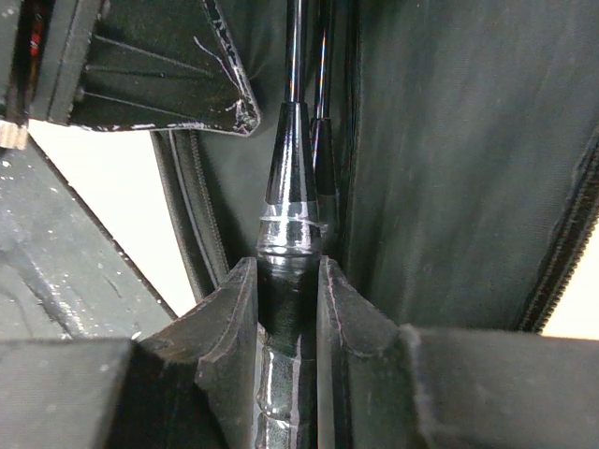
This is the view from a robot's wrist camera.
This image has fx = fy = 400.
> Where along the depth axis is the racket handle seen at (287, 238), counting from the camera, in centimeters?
13.1 cm
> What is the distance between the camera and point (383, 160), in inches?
8.1 in
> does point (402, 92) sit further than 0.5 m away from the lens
no
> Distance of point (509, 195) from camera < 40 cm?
yes
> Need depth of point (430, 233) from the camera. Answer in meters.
0.201 m
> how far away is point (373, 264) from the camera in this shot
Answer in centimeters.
21.7 cm
